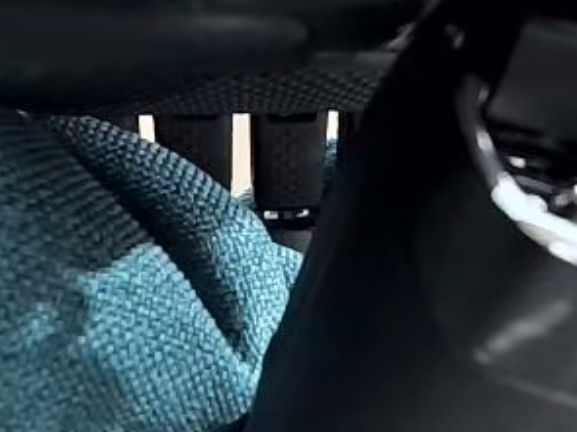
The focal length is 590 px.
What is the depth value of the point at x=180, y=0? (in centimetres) 6.5 cm.
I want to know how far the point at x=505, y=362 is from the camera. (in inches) 2.7 in.
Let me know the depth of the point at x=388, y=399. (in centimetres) 7.3 cm.
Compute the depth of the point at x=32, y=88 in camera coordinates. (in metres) 0.078 m.
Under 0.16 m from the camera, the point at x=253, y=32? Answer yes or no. Yes.
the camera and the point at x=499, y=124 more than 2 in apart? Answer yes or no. Yes.
